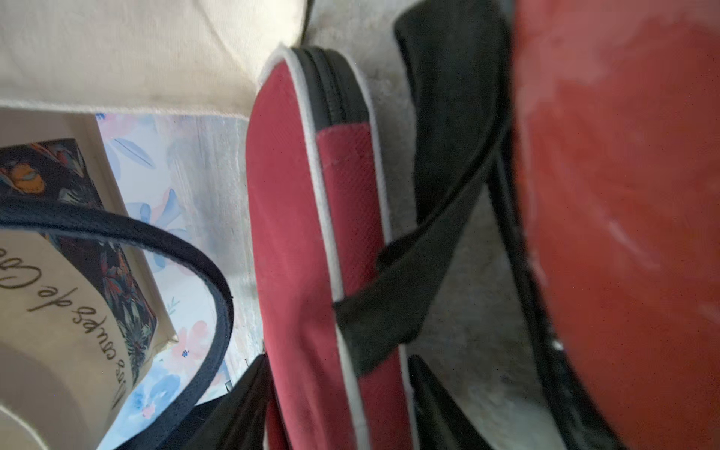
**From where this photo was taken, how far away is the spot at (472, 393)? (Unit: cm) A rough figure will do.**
10cm.

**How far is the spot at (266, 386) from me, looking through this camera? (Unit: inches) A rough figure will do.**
4in.

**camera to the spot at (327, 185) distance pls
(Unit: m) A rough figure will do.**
0.07m.

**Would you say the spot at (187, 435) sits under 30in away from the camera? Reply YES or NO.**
YES.

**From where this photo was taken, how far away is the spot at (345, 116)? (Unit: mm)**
70mm.

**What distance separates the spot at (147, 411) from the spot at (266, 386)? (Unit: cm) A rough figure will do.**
63cm.

